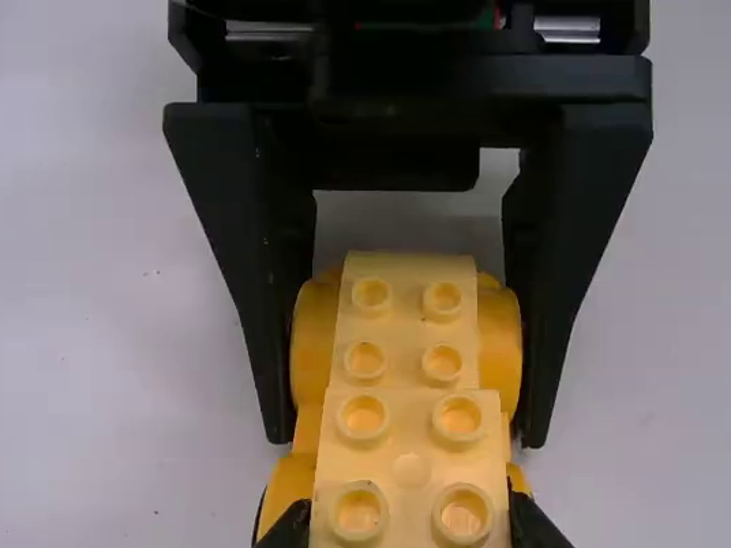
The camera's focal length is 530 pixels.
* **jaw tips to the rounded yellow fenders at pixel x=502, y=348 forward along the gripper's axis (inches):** 1.6
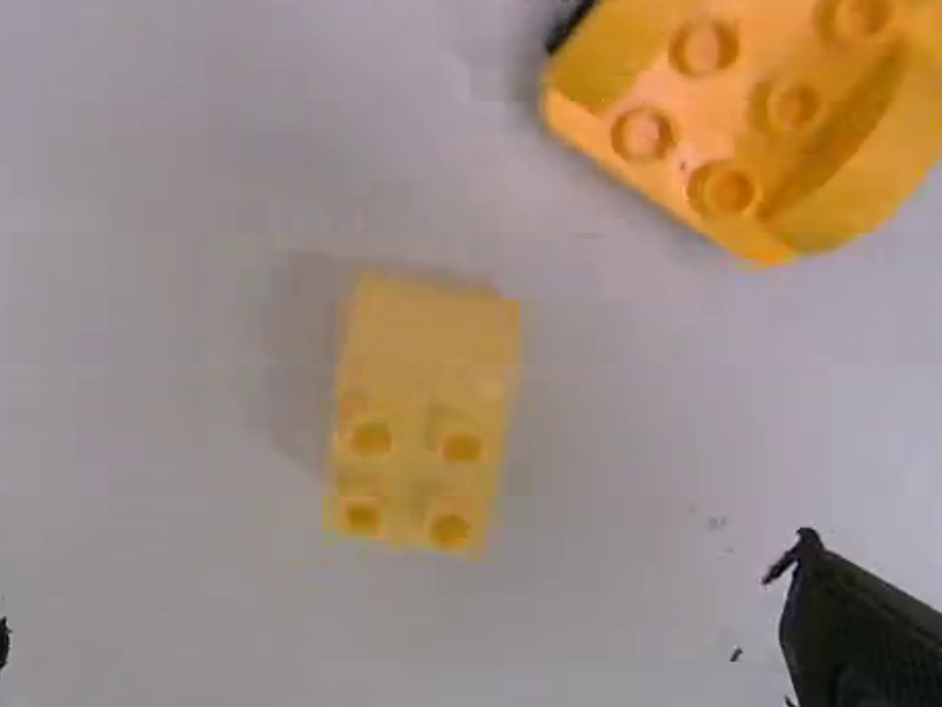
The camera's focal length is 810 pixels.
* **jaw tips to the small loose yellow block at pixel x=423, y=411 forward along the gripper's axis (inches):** 2.2
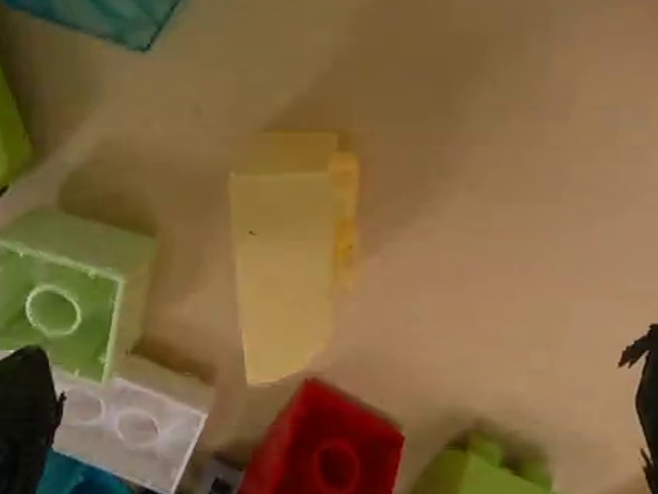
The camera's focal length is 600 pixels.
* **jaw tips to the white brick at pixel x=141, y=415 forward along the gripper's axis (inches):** 1.6
